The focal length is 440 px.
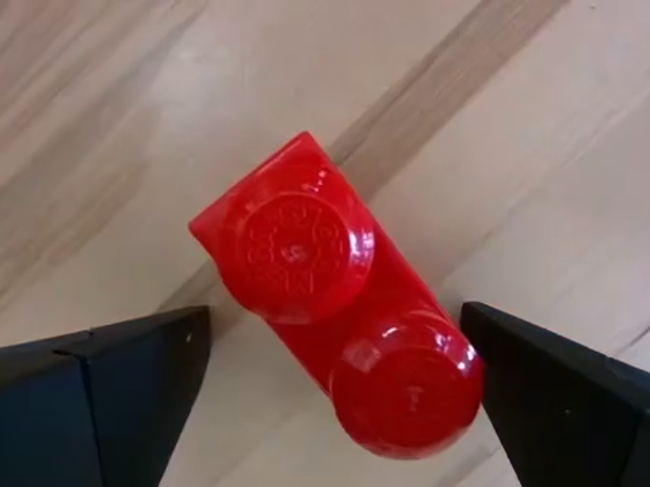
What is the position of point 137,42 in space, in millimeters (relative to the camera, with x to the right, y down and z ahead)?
(-42, -45, 94)

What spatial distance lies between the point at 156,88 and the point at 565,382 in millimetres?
98

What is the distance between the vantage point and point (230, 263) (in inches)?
2.79

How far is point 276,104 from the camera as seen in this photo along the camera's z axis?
9.8 centimetres

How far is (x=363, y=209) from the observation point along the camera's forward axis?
0.074m

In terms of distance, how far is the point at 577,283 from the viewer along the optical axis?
0.107 m

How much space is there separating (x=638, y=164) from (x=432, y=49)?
2.10 inches

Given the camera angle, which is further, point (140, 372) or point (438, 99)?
point (438, 99)

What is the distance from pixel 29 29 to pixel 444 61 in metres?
0.093

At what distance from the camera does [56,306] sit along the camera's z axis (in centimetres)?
10.1

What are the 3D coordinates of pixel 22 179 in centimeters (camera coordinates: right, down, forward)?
(-7.1, -1.5, 9.7)

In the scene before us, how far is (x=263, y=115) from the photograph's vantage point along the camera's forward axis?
0.098 meters

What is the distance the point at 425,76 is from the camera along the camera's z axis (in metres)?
0.099

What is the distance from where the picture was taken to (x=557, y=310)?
0.353ft

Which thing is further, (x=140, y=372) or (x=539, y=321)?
(x=539, y=321)

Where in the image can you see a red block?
[340,318]

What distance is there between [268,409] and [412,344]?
52 mm
